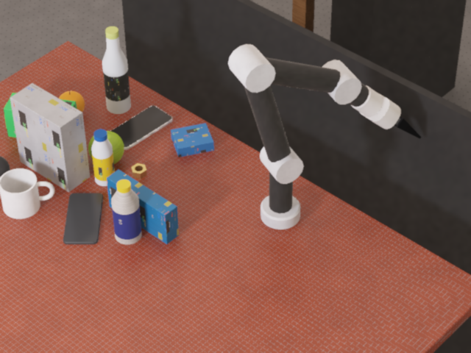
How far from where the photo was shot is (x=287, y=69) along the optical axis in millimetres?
2609

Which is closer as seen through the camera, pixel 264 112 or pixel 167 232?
pixel 264 112

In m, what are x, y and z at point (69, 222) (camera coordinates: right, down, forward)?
(-0.369, 0.102, 2.873)

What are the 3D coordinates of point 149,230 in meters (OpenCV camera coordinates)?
(-0.189, 0.119, 2.850)

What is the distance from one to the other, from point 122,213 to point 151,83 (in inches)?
35.65

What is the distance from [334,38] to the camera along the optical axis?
4156mm

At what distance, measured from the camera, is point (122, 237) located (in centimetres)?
282.0

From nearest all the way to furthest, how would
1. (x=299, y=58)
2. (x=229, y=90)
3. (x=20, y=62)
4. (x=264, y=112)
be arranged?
(x=264, y=112) < (x=299, y=58) < (x=229, y=90) < (x=20, y=62)

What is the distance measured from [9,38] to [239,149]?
6.973 ft

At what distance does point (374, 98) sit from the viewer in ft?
9.22

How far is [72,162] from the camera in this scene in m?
2.92

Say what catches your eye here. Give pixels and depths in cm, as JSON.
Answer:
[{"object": "box", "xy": [192, 140], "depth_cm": 304.4}, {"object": "mug", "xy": [21, 193], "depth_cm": 284.5}]

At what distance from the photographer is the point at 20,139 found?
9.755 ft

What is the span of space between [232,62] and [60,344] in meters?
0.67

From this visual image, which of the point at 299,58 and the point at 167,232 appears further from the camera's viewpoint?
the point at 299,58

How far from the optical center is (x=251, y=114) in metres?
3.36

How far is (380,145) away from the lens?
3.07m

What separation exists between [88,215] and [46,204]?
11.1cm
